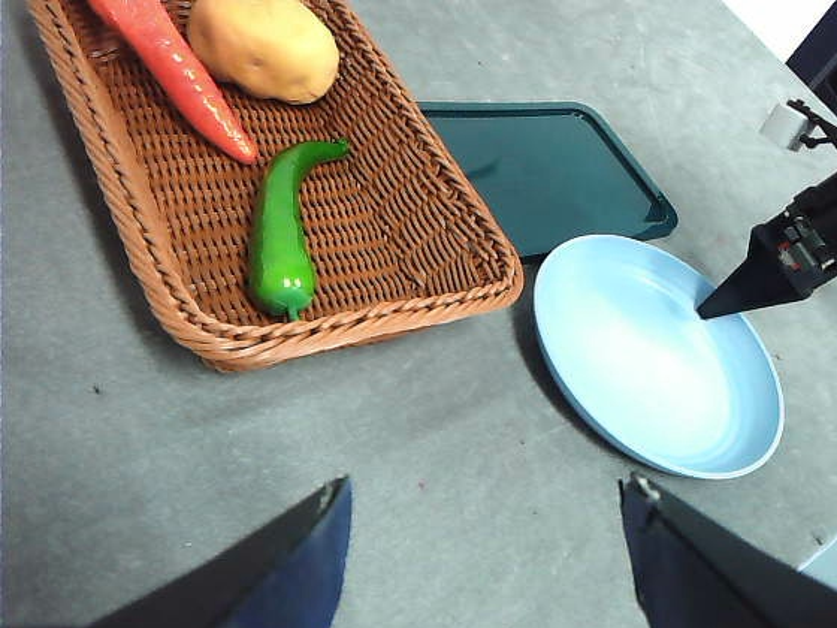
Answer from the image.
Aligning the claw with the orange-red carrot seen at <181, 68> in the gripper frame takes 0.17 m left and 0.09 m up.
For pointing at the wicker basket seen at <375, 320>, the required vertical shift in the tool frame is down.
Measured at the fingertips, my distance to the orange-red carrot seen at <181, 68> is 0.35 m.
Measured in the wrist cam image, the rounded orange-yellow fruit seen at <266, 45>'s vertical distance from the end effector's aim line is 0.10 m up.
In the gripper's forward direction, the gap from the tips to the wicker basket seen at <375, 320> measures 0.19 m.
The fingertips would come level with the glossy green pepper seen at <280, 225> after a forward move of 0.24 m.
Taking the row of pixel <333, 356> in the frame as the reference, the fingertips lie below it.
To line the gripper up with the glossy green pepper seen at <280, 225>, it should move 0.11 m left and 0.01 m up.
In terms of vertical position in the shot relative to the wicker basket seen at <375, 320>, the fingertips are further down.
